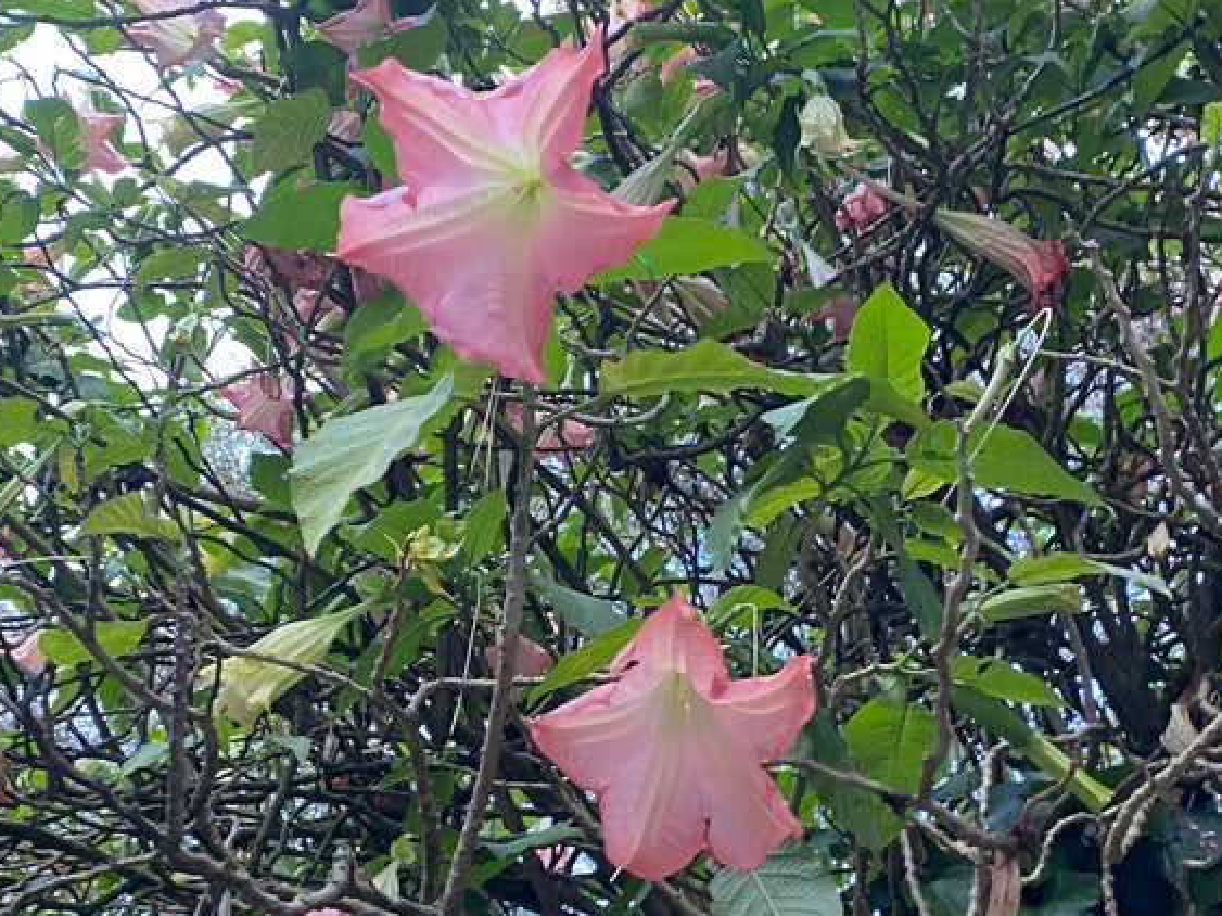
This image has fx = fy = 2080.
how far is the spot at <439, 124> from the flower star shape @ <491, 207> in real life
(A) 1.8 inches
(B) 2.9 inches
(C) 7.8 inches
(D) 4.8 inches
A
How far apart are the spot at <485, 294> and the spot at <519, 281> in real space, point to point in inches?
0.6 inches
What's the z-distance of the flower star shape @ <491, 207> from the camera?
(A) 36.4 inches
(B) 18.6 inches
A
